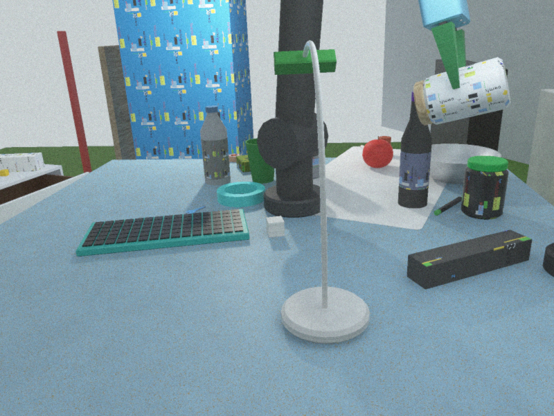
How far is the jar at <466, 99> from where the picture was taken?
0.688 m.
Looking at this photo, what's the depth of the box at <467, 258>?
0.675 m.
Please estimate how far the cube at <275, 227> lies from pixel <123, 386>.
0.412 m.
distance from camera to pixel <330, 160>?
1.345 m.
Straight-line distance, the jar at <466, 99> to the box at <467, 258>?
0.234 m.
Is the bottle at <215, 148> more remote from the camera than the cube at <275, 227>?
Yes.
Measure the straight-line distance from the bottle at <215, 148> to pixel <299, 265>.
0.490 m.
